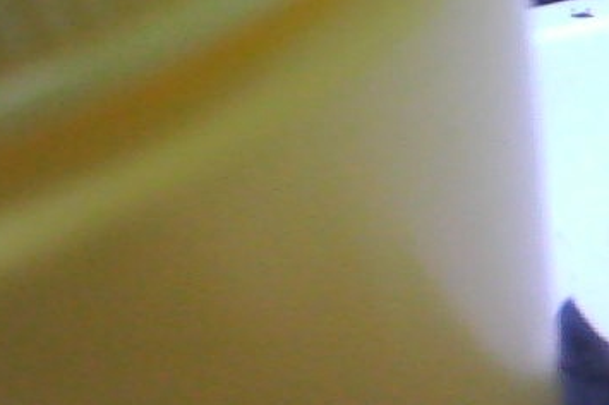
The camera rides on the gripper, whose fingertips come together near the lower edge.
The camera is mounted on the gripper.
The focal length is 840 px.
to reach the ribbed yellow bottle @ (x=139, y=268) do the jaws go right? (Y/N)
Answer: N
Compute the depth of the ribbed yellow bottle @ (x=139, y=268) in camera coordinates. Give it in inches. Roughly is fine.
Answer: ~5 in
